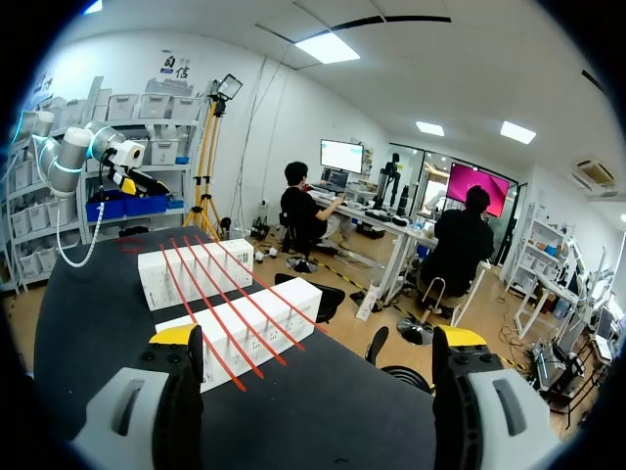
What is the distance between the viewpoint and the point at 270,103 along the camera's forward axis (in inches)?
95.29

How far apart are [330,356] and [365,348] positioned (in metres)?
1.17

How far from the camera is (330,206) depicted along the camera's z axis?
6.588ft

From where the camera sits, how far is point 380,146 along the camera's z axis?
17.072 feet

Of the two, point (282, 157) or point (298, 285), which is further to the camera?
point (282, 157)

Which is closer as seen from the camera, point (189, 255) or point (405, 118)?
point (189, 255)

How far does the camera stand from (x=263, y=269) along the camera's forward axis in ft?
6.75

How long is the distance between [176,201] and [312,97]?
8.941 feet

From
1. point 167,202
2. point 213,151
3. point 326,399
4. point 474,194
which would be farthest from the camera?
point 213,151

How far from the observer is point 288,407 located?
23.2 cm

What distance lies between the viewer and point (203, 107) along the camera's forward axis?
1.41 m

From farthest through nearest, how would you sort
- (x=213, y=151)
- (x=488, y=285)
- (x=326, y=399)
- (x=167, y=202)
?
(x=488, y=285) → (x=213, y=151) → (x=167, y=202) → (x=326, y=399)

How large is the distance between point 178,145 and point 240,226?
1.50 metres

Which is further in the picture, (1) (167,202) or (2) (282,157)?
(2) (282,157)

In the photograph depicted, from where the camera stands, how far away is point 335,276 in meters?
2.25

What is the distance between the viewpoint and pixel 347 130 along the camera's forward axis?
12.856 feet

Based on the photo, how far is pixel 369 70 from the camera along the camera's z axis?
6.883 ft

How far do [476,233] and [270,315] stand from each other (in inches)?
54.24

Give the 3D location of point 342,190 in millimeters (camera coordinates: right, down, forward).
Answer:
(303, -606, 2475)

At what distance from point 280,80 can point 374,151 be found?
3.36 meters

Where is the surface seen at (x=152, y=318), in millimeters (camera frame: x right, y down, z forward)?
(-348, 165, 304)

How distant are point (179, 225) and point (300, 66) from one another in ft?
9.30

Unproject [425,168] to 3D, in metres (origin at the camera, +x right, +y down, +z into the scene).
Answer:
(3.039, -1.998, 5.008)
